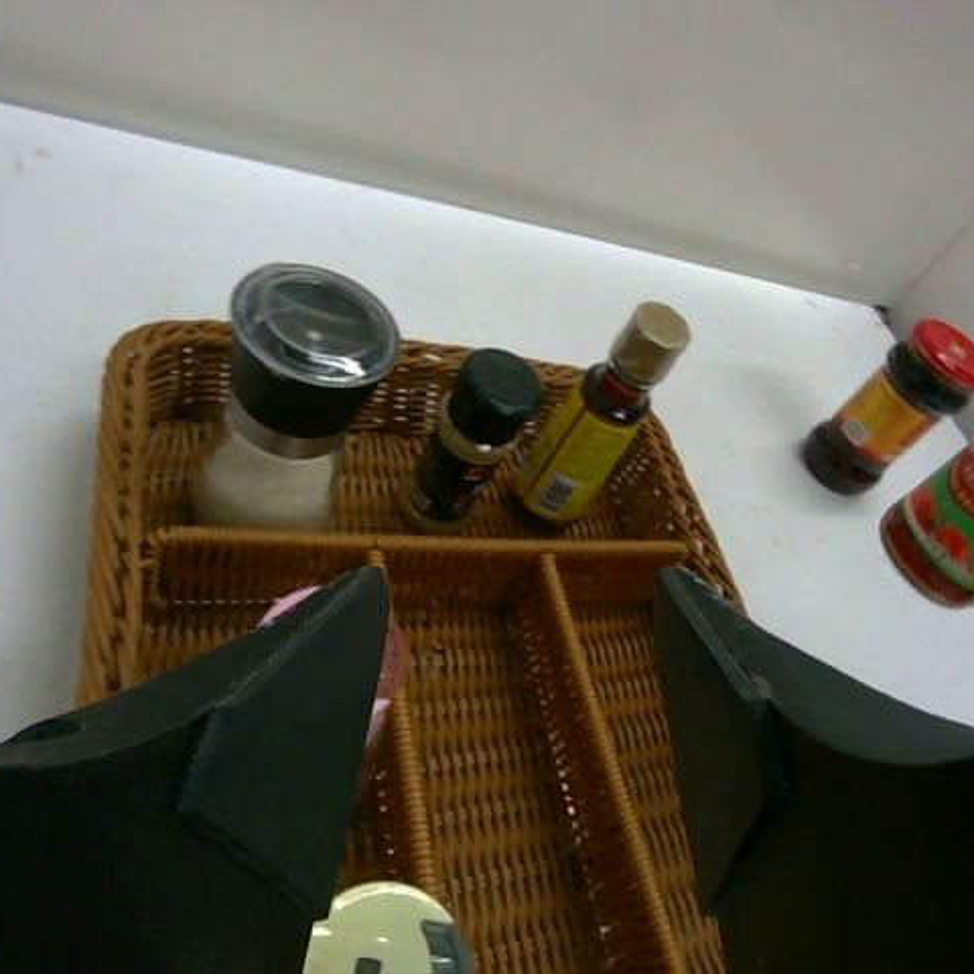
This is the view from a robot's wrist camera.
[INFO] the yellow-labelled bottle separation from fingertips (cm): 23
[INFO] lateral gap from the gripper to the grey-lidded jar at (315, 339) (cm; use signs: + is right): -8
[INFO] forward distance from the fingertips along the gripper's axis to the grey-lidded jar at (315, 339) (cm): 14
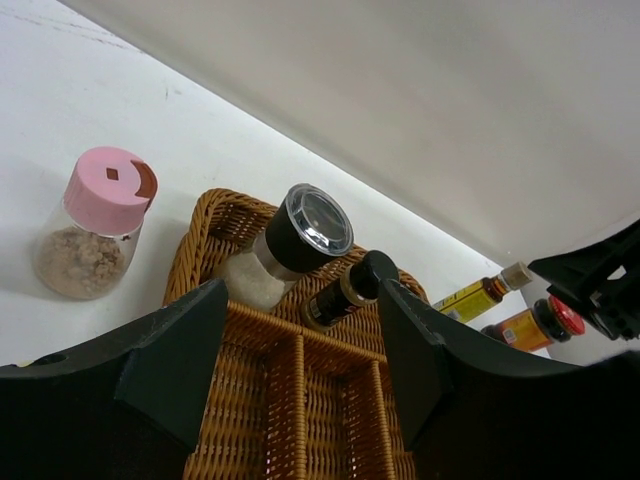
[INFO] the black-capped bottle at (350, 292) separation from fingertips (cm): 21
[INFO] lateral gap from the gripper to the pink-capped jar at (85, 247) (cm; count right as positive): -14
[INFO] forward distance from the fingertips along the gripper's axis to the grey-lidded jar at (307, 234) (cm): 9
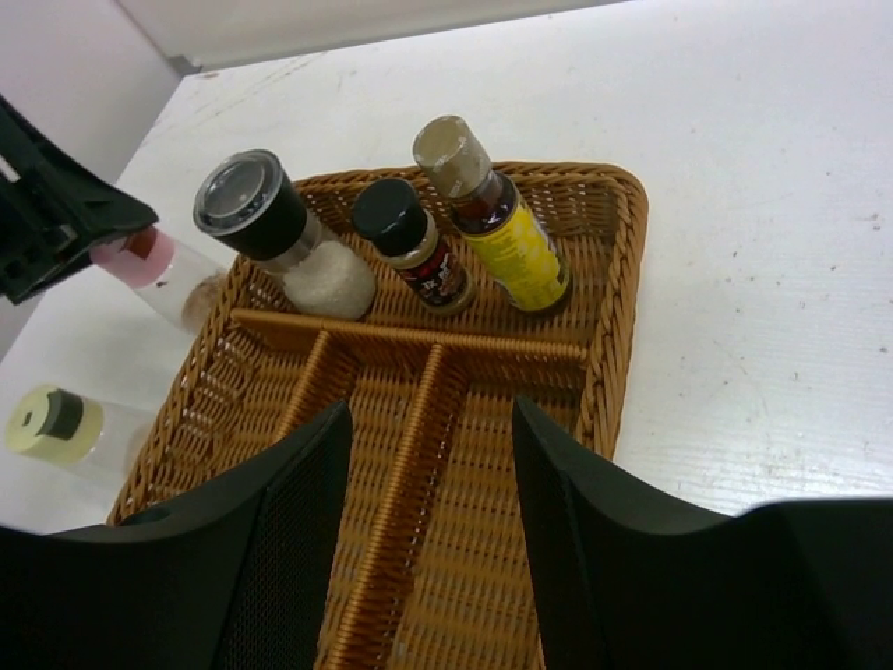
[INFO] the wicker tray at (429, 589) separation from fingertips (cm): 20
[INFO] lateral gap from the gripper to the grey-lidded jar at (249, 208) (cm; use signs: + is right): -11
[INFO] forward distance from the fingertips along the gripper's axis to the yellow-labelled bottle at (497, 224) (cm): 14
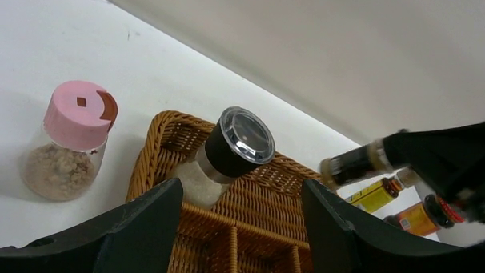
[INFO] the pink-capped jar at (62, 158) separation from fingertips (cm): 18
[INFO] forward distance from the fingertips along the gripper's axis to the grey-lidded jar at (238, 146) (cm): 9
